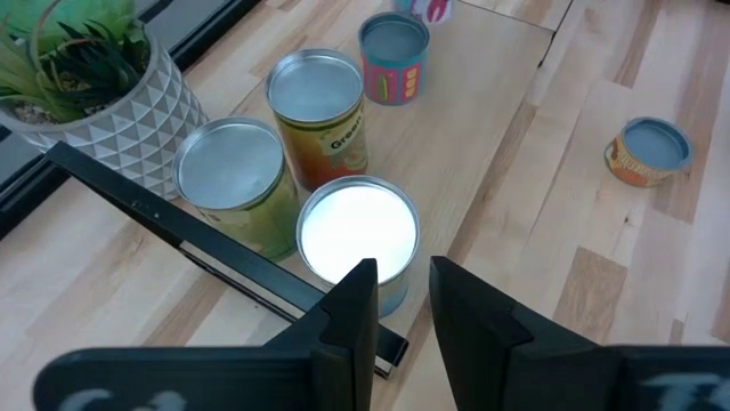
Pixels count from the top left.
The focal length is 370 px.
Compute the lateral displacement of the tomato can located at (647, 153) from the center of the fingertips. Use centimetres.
For the tomato can located at (647, 153): 26.5 cm right.
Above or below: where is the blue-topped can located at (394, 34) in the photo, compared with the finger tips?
In the photo, the blue-topped can located at (394, 34) is above the finger tips.
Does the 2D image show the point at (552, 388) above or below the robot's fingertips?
In the 2D image, the point at (552, 388) is below the robot's fingertips.
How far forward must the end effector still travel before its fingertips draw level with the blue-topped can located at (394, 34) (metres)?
0.282 m in the pointing direction.
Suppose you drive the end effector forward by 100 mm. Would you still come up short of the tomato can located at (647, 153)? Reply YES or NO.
YES
